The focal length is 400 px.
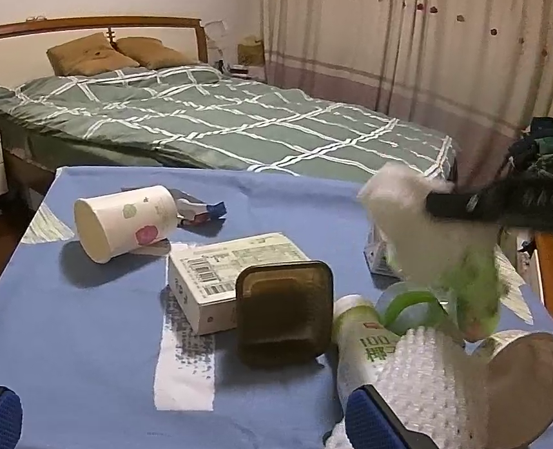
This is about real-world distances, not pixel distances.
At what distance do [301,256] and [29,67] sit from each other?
2281 mm

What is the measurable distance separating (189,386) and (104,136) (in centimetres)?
124.4

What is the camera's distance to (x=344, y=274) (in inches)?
15.64

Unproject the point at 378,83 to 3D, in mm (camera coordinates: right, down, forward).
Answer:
(888, -1167, 3088)

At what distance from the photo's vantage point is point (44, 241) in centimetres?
35.4

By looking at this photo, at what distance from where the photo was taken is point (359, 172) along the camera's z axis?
1233mm

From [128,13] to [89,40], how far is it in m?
0.492

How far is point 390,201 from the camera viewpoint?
9.32 inches

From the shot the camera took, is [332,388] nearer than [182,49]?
Yes

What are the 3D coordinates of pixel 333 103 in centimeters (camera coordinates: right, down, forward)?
(38.1, -75.4, 240.0)

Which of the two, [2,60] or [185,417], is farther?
[2,60]

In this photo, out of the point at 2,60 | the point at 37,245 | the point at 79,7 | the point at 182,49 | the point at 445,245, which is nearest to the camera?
the point at 445,245

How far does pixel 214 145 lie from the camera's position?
1.257 meters

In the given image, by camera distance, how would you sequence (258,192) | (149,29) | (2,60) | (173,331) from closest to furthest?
1. (173,331)
2. (258,192)
3. (2,60)
4. (149,29)

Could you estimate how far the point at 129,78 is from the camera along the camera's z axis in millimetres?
2027

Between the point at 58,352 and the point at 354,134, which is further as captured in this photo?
the point at 354,134

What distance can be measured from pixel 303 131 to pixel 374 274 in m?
1.295

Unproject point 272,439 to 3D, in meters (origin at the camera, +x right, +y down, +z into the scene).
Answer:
(0.003, 0.128, 0.217)

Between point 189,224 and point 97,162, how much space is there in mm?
1035

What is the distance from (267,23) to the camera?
3340 millimetres

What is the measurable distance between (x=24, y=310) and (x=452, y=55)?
3.253 meters

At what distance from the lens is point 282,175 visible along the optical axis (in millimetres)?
542

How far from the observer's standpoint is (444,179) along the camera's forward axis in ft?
5.566
